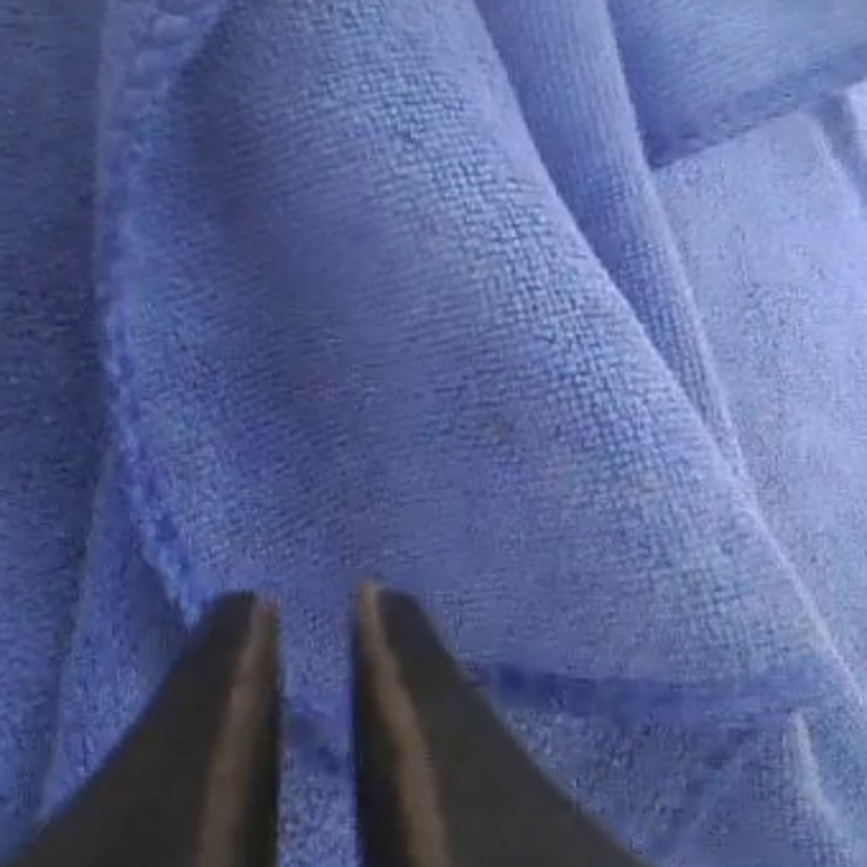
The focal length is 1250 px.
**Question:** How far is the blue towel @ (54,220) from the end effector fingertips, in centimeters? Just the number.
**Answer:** 6

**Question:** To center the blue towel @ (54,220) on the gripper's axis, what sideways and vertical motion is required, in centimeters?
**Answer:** left: 3, then up: 3

